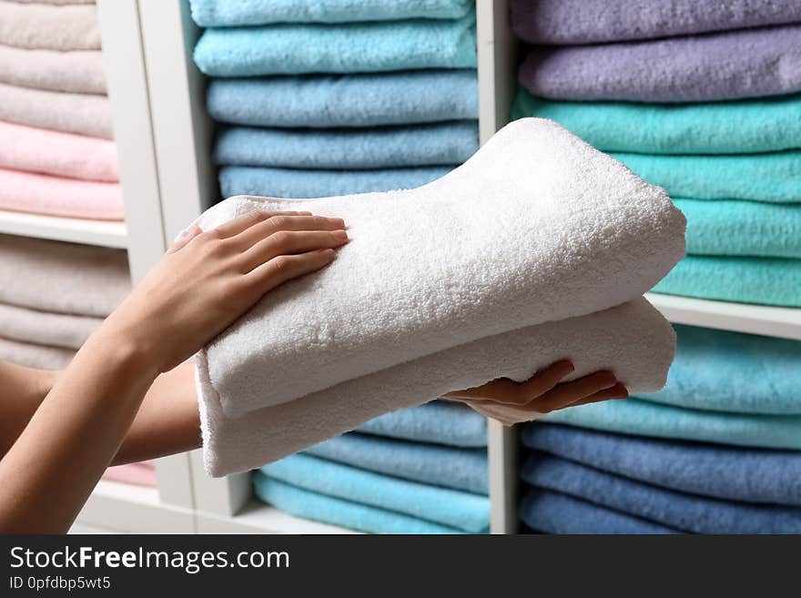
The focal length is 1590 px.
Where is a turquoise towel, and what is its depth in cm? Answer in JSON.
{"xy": [337, 47], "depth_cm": 164.4}
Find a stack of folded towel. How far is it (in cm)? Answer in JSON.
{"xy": [392, 474], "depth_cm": 186.0}
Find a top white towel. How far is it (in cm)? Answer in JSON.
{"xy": [451, 264], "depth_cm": 120.8}
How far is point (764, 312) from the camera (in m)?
1.58
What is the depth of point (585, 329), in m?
1.28
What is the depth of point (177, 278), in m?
1.22
